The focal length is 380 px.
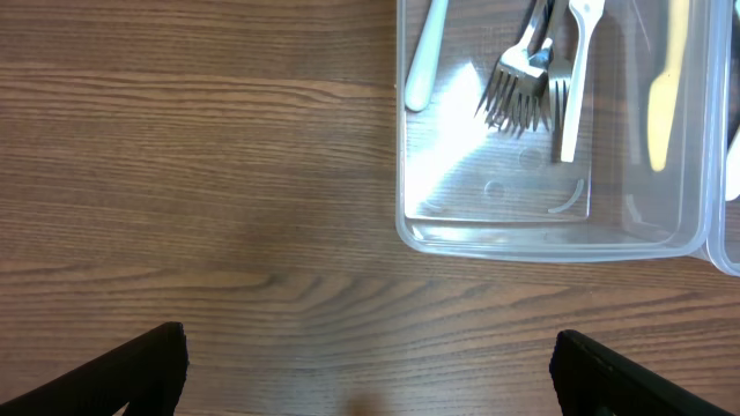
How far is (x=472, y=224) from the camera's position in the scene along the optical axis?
12.35 inches

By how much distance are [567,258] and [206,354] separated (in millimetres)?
285

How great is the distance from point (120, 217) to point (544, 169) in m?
0.353

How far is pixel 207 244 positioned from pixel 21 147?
17.0cm

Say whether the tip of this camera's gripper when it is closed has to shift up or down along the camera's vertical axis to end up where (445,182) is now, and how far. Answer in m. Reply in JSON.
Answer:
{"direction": "up", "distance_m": 0.057}

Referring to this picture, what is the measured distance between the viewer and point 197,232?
0.309 meters

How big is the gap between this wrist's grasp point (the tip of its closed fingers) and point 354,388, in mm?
251

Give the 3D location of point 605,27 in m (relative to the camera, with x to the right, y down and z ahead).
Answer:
(0.195, -0.152, 0.309)

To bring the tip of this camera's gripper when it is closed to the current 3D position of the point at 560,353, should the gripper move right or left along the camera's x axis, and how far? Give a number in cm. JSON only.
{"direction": "right", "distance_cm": 4.8}

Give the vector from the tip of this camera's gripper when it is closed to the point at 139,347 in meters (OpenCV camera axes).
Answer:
(-0.047, -0.005, -0.018)

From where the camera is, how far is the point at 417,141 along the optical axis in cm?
31.0

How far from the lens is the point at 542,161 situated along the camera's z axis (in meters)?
0.313

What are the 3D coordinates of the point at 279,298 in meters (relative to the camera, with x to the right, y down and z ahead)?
(-0.077, 0.074, 0.312)

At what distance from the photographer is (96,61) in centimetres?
30.2

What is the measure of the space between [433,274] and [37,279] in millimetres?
328

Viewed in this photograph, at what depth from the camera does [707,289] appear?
0.320 metres

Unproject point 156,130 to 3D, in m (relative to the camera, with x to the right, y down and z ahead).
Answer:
(-0.176, -0.065, 0.305)

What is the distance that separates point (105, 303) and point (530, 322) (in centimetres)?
35.6

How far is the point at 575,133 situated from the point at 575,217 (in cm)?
7.0

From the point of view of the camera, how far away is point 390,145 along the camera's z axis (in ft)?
1.017

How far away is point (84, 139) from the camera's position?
30.4 centimetres

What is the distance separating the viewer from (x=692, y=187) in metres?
0.223
